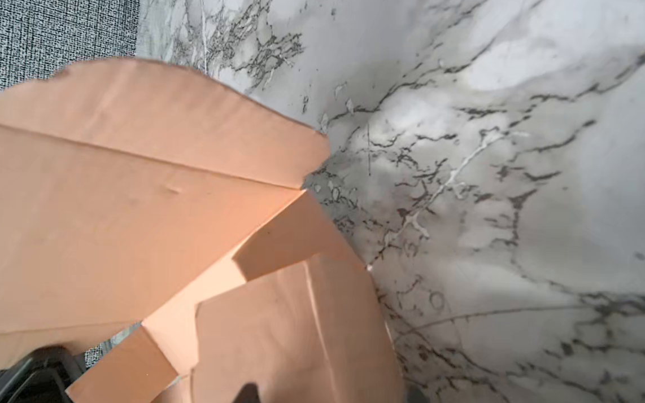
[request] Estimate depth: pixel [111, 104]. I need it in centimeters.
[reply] 8.4 cm
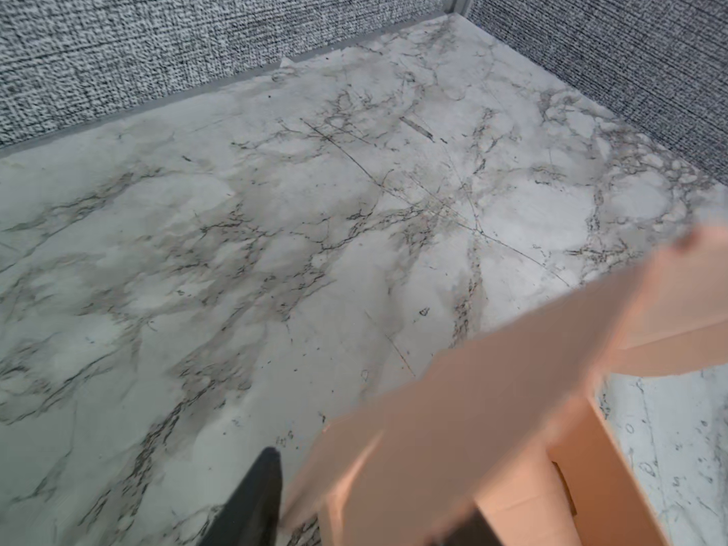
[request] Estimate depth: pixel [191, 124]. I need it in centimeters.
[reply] 29.4 cm
